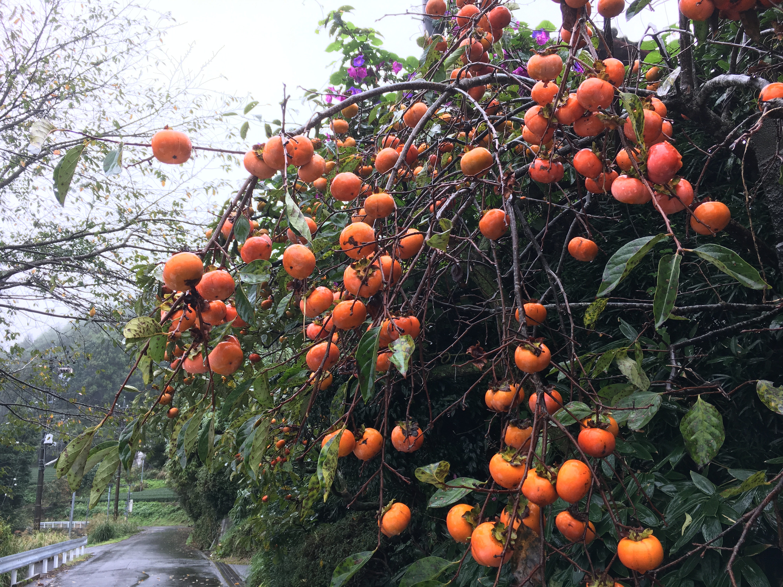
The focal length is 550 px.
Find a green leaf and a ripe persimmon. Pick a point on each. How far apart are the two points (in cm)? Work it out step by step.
Green leaf: pixel (665, 288), depth ≈ 82.8 cm
Ripe persimmon: pixel (488, 545), depth ≈ 85.3 cm
Offset across the image ≈ 48.1 cm
Depth offset = 85.3 - 82.8 = 2.5 cm
Distance = √(offset across the image² + depth offset²) = √(48.1² + 2.5²) = 48.2 cm
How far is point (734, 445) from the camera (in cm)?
106.1
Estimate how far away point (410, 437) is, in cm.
97.4
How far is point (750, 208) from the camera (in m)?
1.12
